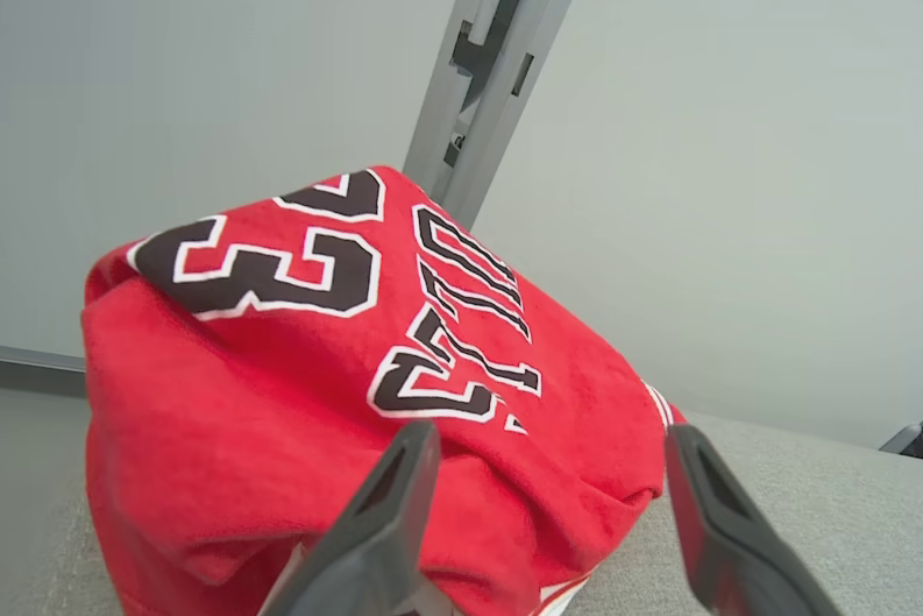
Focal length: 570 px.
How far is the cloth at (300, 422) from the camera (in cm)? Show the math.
Actual size ~ 17.5 cm
Opposite edges: (87, 306), (585, 579)
Apparent size = sqrt((585 - 87)**2 + (579 - 306)**2) = 568 px
Distance = focal length * actual size / apparent size = 570 * 17.5 / 568 = 17.6 cm
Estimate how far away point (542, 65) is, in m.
0.495
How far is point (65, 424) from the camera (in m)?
0.592
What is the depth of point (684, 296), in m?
0.717
